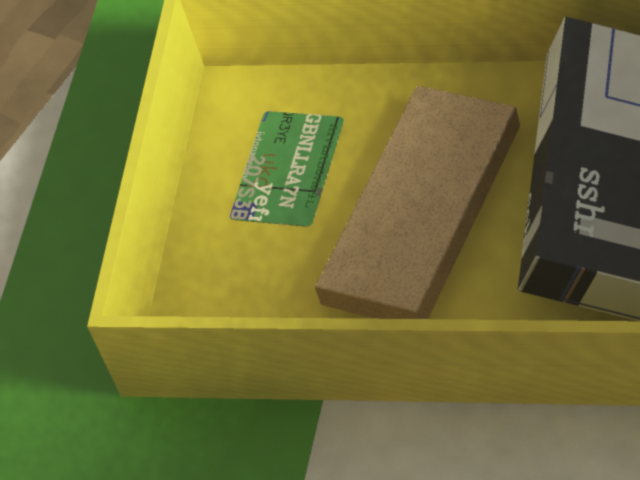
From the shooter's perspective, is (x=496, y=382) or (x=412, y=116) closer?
(x=496, y=382)

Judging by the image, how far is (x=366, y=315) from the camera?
1.548 m

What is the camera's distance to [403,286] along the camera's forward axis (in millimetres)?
1532

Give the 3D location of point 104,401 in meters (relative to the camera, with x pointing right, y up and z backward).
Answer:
(-0.129, -0.097, -1.556)

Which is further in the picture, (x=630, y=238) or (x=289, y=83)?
(x=289, y=83)

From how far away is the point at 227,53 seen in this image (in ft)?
5.510

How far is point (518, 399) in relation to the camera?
1.492m

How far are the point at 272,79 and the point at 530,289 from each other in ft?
0.898

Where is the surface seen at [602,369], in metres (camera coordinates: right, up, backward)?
(0.158, -0.072, -1.453)

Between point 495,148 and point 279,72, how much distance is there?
17.3 cm

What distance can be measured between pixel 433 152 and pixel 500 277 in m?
0.094

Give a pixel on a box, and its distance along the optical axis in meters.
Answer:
[418, 206], 1.565 meters

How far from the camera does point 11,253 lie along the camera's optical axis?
163.9 centimetres

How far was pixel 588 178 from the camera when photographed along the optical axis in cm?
149.9

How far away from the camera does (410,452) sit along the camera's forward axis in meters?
1.493

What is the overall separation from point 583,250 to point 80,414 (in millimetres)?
319

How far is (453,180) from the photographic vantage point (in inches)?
61.85

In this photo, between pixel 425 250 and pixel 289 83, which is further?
pixel 289 83
